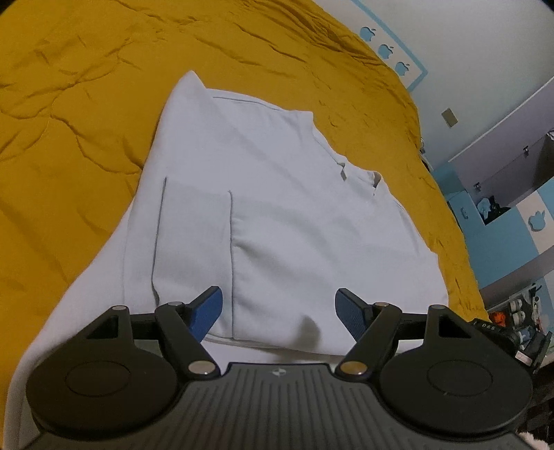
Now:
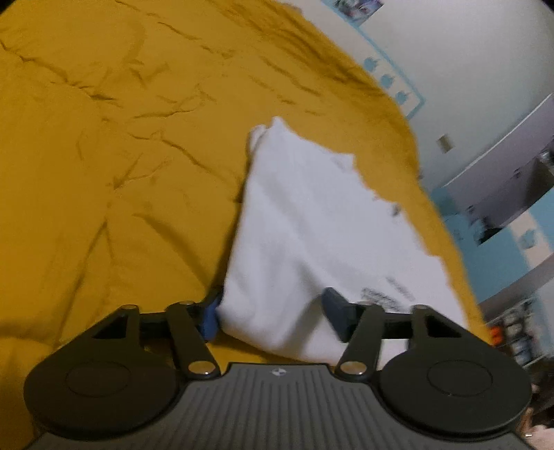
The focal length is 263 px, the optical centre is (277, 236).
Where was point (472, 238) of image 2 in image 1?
[478, 217]
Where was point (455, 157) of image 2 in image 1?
[459, 132]
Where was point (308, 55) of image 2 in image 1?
[297, 23]
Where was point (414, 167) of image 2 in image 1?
[418, 143]
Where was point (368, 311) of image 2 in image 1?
on the gripper
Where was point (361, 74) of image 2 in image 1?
[355, 43]
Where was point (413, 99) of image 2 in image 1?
[414, 70]
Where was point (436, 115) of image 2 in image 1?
[439, 87]
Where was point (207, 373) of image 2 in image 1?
on the gripper
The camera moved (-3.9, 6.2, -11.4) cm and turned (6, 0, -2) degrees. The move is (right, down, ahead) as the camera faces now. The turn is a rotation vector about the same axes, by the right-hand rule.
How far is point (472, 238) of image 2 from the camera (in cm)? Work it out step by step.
Same point in image 1: (478, 217)
Lens distortion: too large to triangulate
Depth ≈ 151.1 cm
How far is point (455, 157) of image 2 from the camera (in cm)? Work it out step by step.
Same point in image 1: (459, 132)
Lens distortion: too large to triangulate
Depth ≈ 174.8 cm
